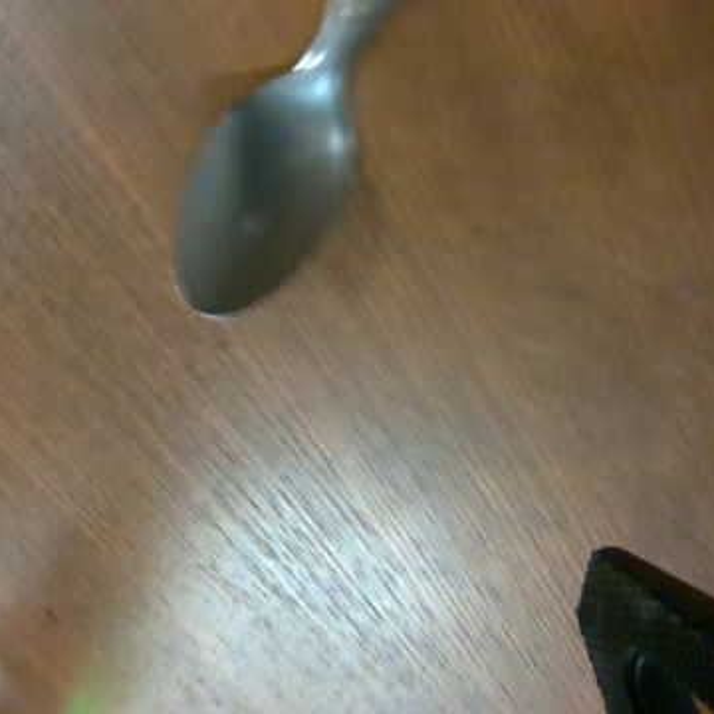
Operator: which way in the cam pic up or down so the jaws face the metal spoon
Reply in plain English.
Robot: Head up to aim at the metal spoon.
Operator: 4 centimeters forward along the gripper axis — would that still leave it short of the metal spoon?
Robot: yes
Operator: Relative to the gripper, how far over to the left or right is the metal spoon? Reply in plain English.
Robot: Something like 0.1 centimeters left.
